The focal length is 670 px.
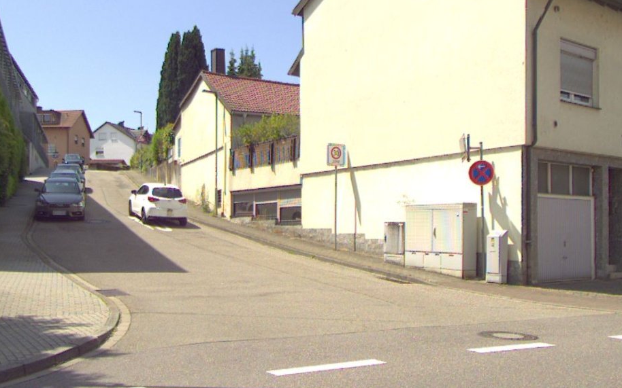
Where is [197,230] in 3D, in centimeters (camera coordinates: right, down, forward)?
(-407, 123, 2343)

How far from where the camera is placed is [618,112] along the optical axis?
19449 millimetres

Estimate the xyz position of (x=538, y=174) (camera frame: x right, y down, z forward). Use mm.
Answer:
(5650, -440, 17692)

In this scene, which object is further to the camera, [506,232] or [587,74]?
[587,74]

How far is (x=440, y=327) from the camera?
404 inches

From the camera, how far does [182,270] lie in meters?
14.8

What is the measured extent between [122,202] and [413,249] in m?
16.6

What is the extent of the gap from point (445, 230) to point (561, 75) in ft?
15.5

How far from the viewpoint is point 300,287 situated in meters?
13.5

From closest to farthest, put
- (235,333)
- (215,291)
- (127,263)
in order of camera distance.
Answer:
(235,333) → (215,291) → (127,263)

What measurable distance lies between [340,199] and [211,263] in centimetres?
650

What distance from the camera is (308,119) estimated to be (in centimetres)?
2312

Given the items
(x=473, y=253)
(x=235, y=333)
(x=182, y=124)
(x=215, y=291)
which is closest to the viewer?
(x=235, y=333)

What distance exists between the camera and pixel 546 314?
12.0 m

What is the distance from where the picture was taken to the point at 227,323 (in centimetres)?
984

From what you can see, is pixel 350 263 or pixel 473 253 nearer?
pixel 473 253

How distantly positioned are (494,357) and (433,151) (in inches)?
426

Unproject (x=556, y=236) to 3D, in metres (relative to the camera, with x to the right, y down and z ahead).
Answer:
(6.16, 1.07, 17.88)

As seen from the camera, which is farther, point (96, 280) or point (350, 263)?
point (350, 263)

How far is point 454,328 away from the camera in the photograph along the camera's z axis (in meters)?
10.3

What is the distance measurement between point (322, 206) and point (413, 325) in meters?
12.3

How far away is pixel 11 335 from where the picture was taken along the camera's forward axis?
8.01 meters

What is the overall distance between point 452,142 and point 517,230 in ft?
8.63
